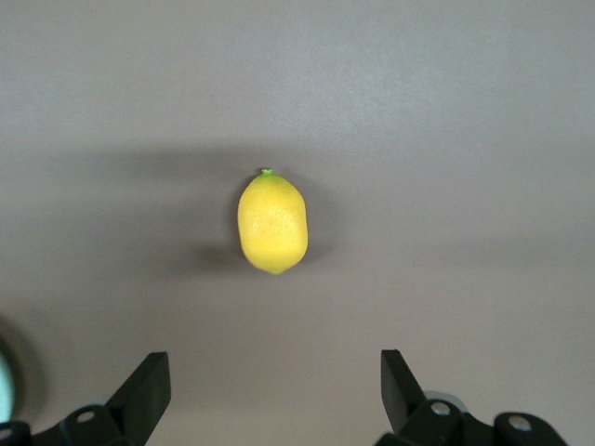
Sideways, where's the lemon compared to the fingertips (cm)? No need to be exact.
1 centimeter left
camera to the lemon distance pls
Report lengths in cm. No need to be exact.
Approximately 29 centimeters
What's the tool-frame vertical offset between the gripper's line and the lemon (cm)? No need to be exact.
6 centimeters up
